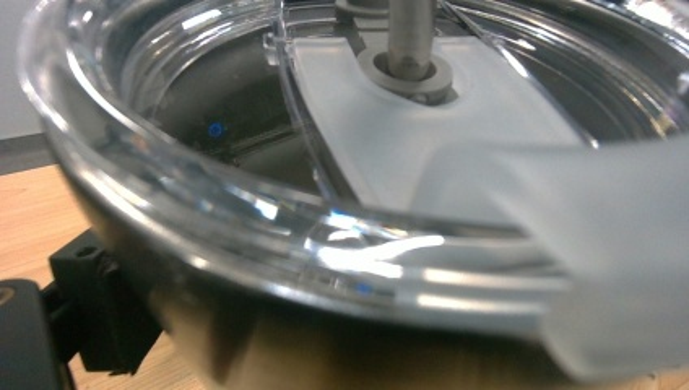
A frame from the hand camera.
Measure the surface at (x=10, y=158) to the surface at (x=7, y=251), straight line.
(a) 1.545 m
(b) 0.922 m
a
Hey, which is nearer the camera, the surface at (x=7, y=251) or the surface at (x=10, y=158)?
(a) the surface at (x=10, y=158)
(b) the surface at (x=7, y=251)
b
Please tell me the depth of the surface at (x=10, y=264) as seen from the camera.
(a) 0.168 m
(b) 0.293 m
b
